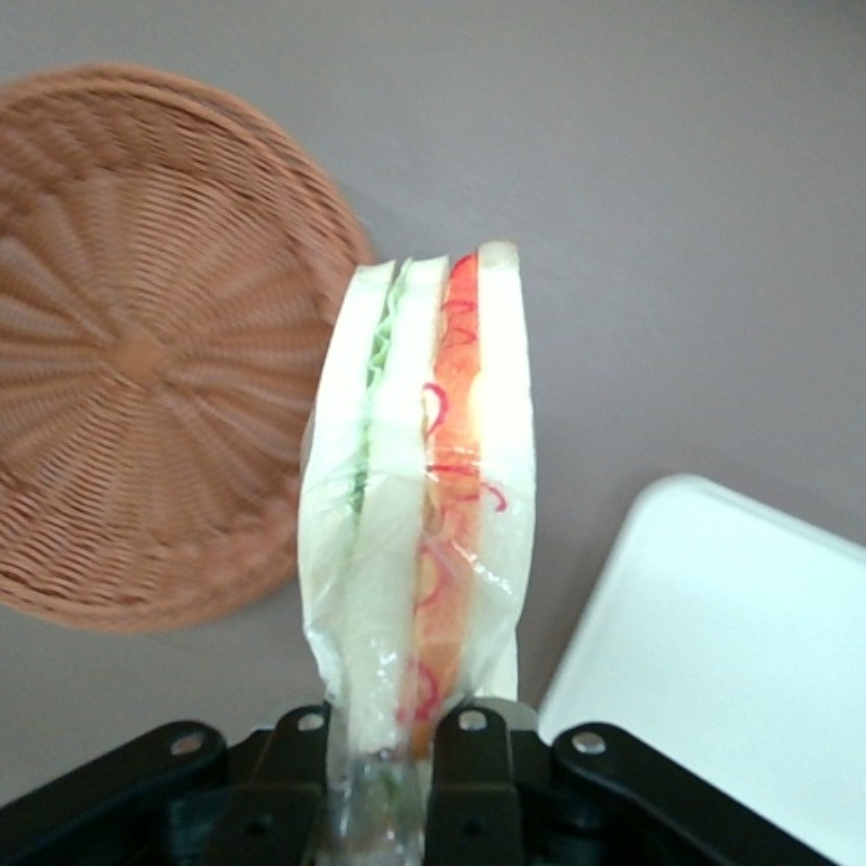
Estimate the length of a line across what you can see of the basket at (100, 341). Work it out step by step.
Real span ≈ 29.0 cm
Opposite edges: (30, 613), (163, 75)
Span in pixels = √((163 − 30)² + (613 − 75)²) = 554 px
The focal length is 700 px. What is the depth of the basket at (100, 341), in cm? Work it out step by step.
Depth = focal length × real span ÷ span in pixels = 700 × 29.0 ÷ 554 = 36.6 cm
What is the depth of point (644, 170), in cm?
40.3
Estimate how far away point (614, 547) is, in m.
0.422
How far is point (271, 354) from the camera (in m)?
0.401
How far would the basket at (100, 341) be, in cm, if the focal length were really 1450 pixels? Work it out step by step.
Depth = focal length × real span ÷ span in pixels = 1450 × 29.0 ÷ 554 = 75.9 cm
